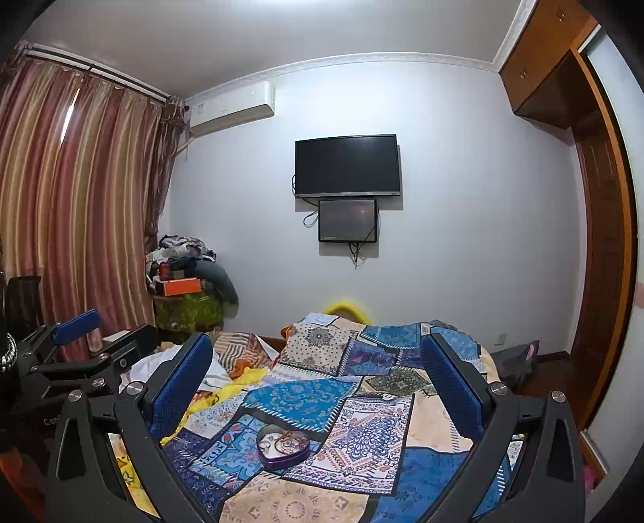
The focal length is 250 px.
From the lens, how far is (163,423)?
0.07 metres

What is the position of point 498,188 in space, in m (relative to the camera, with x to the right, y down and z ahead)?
(1.331, -0.556, 1.359)

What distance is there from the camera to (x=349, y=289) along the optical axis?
1.74m

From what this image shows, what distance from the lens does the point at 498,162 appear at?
1335mm

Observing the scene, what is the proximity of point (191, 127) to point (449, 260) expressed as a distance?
245.7 cm

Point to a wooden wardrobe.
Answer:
[599,250]

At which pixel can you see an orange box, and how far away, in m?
(181, 287), 1.563 m

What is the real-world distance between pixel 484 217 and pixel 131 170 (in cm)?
276.8

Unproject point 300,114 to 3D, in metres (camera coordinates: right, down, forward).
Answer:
(-0.105, -1.198, 1.711)

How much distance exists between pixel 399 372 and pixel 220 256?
173.7cm

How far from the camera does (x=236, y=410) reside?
1.638 feet

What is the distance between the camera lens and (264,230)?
1.87 metres

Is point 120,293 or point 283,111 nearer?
point 120,293

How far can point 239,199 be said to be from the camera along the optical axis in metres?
1.91

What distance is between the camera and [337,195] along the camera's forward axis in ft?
5.35

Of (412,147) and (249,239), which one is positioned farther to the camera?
(249,239)

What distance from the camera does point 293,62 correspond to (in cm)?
162.6

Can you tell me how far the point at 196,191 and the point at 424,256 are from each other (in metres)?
1.98
